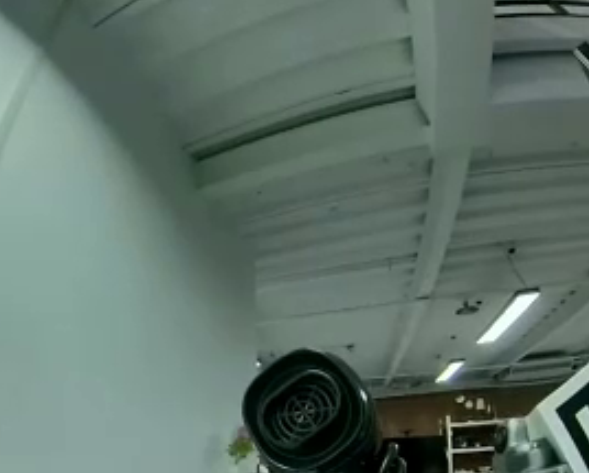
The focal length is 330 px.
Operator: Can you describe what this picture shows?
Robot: It's a tilted, upward view of a room with a pale ribbed ceiling and a plain wall, with a black device with a round grille at the bottom and shelving in the background.
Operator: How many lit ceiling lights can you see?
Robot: There are two lit ceiling lights.
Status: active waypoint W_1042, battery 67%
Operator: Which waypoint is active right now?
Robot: The active waypoint is W_1042.
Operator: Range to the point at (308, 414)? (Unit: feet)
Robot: approximately 0.5 feet
